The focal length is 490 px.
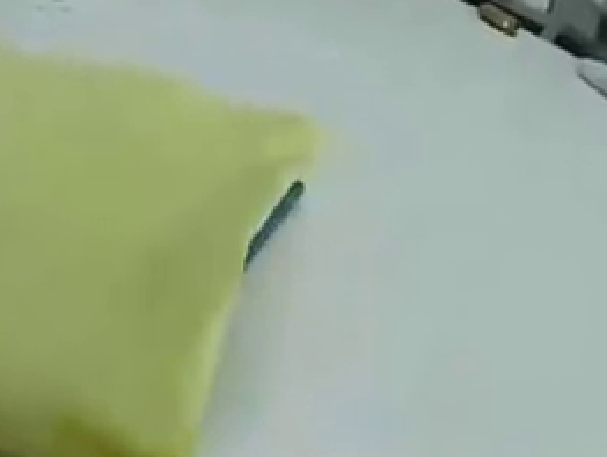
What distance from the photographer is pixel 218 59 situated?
32.2 cm

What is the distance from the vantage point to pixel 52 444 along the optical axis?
0.338ft

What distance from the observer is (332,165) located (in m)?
0.251

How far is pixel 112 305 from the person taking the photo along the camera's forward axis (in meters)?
0.134

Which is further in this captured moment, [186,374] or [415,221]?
[415,221]

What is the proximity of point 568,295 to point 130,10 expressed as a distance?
1.254 feet

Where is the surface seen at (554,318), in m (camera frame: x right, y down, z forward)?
(0.127, 0.040, 0.216)

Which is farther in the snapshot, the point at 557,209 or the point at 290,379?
the point at 557,209

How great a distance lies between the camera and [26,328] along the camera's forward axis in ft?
0.393

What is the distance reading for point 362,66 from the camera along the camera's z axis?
0.381m

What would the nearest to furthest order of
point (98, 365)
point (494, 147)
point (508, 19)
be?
point (98, 365), point (494, 147), point (508, 19)

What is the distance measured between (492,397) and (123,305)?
0.137m

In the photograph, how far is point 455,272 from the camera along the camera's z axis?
0.217 meters

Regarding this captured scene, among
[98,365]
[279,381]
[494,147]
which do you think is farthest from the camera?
[494,147]

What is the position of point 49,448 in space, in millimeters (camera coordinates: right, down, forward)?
(-62, 57, 103)

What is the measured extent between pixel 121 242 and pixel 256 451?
80 millimetres

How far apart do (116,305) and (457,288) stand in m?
0.144

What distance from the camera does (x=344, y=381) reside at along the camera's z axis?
156 mm

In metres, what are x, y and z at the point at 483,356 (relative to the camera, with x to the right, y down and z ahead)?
(0.075, 0.048, 0.183)

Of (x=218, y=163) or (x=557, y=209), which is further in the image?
(x=557, y=209)

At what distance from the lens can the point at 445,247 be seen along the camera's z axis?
228mm

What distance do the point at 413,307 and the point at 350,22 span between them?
0.380 m
